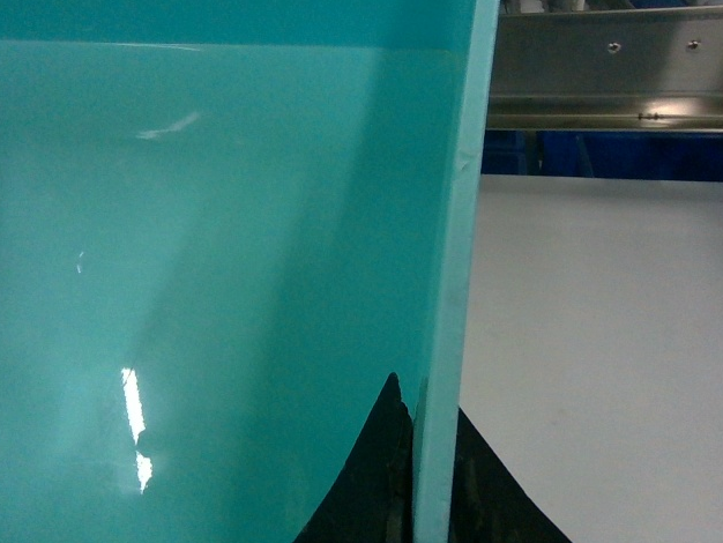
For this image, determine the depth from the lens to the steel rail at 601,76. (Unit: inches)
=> 15.5 inches
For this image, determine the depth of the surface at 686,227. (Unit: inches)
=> 17.7 inches
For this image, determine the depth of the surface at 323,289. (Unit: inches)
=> 6.9 inches
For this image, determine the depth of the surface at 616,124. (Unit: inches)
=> 15.8 inches
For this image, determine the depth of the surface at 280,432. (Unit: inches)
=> 6.4 inches
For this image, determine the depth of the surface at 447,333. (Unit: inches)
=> 2.9 inches
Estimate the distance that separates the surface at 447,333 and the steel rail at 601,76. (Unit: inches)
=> 16.1 inches
